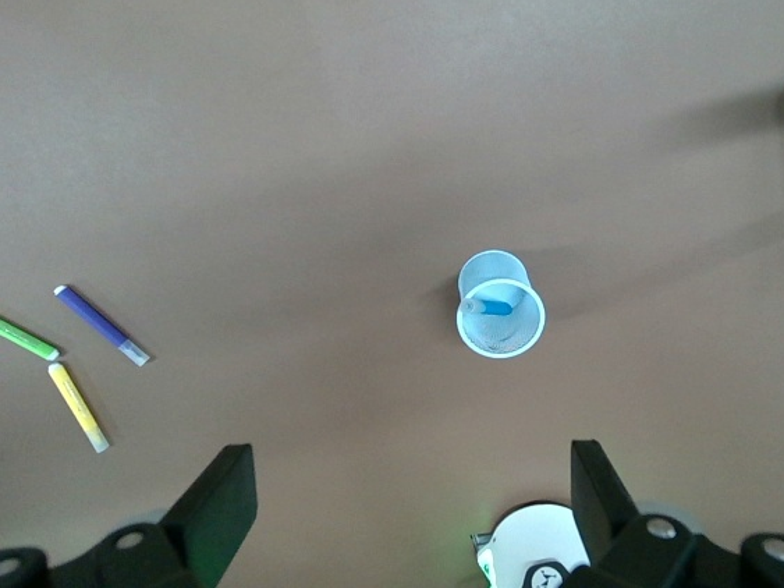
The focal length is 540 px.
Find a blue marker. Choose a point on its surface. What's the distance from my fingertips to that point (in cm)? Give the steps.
Where the fingertips would meet: at (413, 452), depth: about 16.4 cm
Blue marker: at (81, 308), depth: about 63.9 cm
Ahead = object depth - fingertip depth = 63.9 - 16.4 = 47.5 cm
Right of the fingertips: about -42.9 cm
Down from the fingertips: about 0.4 cm
Distance = sqrt(ahead^2 + right^2 + down^2) = sqrt(47.5^2 + (-42.9)^2 + 0.4^2) = 64.0 cm
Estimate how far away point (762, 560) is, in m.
0.09
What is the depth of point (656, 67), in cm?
56.4
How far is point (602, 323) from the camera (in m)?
0.66
